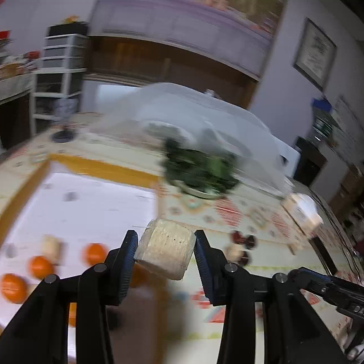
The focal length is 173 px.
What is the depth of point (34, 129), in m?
1.169
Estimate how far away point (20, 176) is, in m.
0.264
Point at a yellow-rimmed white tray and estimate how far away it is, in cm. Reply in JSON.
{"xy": [100, 165], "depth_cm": 30.7}
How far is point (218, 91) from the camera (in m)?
1.304
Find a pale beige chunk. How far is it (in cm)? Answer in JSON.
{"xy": [167, 252], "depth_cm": 10.0}
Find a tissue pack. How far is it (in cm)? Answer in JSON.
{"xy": [301, 210], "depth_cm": 40.5}
